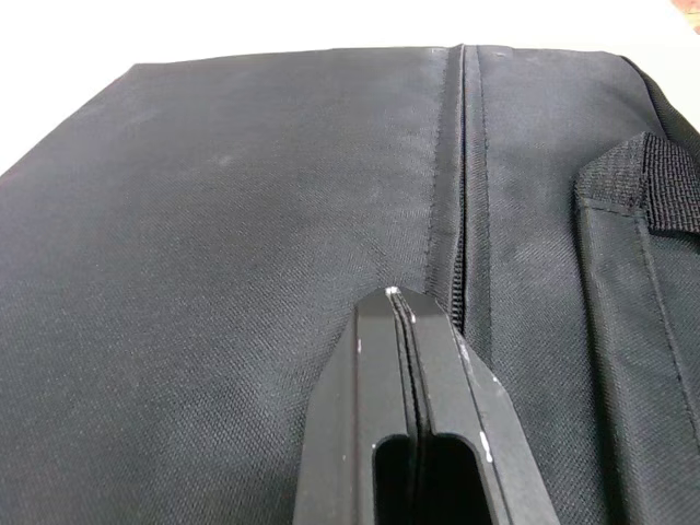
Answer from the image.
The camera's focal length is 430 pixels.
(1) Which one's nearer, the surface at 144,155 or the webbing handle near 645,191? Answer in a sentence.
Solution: That's the webbing handle near 645,191.
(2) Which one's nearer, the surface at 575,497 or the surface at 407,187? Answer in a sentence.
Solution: That's the surface at 575,497.
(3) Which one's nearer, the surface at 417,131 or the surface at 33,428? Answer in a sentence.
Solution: That's the surface at 33,428.
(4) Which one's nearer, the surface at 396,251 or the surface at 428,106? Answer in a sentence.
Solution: That's the surface at 396,251.
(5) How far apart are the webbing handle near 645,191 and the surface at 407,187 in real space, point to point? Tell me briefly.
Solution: Best guess: 7.2 centimeters.
